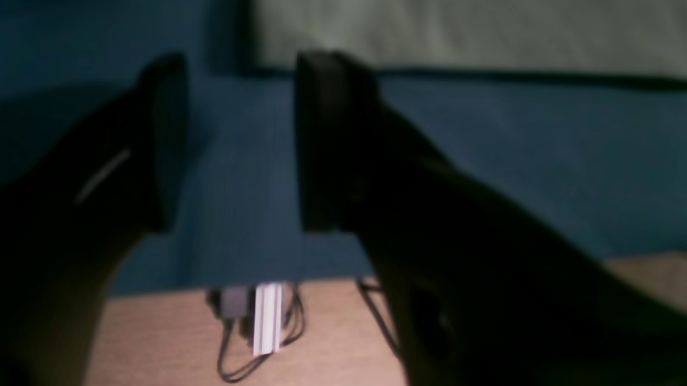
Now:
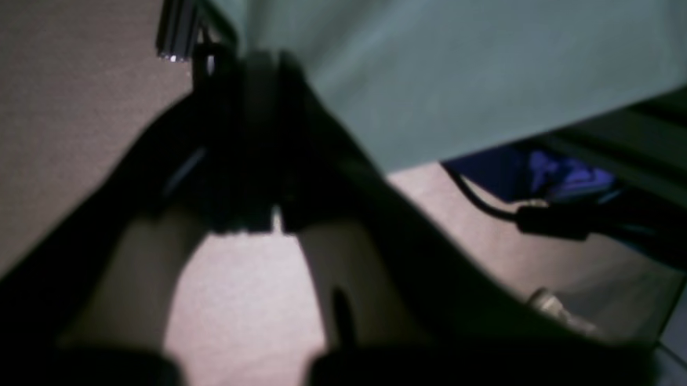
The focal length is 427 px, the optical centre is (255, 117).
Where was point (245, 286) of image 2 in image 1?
out of view
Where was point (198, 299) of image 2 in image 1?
out of view
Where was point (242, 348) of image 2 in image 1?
out of view
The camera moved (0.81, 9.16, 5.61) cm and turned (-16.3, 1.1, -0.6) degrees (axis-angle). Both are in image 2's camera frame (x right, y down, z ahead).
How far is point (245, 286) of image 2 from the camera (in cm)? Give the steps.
Match in image 1: out of view, so can't triangulate
Estimated depth ≈ 109.1 cm
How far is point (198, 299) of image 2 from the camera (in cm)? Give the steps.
Match in image 1: out of view, so can't triangulate
Estimated depth ≈ 105.4 cm
